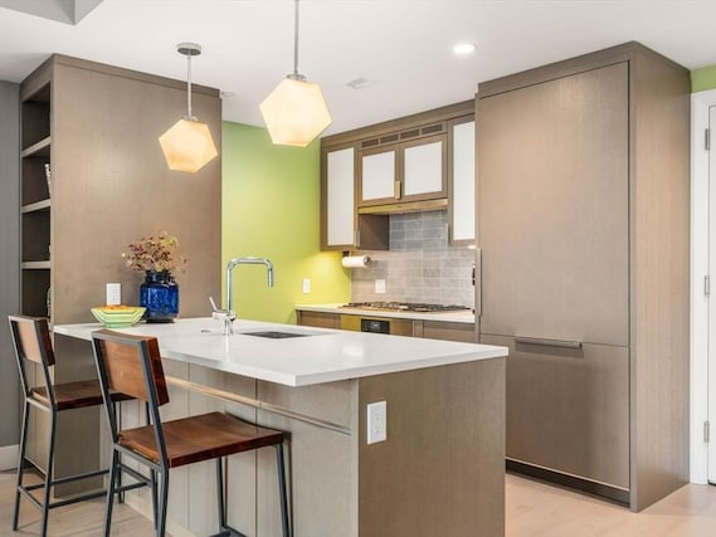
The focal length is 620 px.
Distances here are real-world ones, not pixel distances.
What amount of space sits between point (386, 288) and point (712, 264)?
97.8 inches

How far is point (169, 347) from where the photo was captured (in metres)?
2.31

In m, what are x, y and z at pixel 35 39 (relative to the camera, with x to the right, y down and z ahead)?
(-1.62, -1.15, 3.07)

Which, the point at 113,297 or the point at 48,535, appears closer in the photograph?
the point at 48,535

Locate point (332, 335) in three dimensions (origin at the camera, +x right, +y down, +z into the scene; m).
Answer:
(-0.12, 0.30, 2.83)

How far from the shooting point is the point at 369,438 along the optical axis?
188 centimetres

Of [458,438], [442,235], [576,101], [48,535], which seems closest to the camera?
[458,438]

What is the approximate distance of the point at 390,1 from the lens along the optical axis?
8.63 feet

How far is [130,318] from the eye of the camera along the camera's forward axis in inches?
124

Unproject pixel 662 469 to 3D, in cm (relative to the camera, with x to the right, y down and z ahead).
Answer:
(161, 107, 333)

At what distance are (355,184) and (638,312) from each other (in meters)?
2.58

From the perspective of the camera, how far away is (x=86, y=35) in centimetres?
303

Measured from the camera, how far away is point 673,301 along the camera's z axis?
3.44 m

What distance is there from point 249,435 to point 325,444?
29 cm

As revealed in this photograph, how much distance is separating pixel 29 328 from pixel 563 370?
2.67m

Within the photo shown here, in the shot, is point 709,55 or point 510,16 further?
point 709,55

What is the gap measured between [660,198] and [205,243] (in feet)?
8.61

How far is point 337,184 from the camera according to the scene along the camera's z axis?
17.3ft

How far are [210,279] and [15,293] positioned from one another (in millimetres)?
1164

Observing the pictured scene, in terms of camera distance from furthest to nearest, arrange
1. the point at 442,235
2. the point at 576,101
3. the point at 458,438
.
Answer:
the point at 442,235, the point at 576,101, the point at 458,438

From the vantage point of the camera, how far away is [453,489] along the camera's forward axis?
2.17 metres

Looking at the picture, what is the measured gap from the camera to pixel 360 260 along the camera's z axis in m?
5.27

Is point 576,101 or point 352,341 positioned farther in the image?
point 576,101
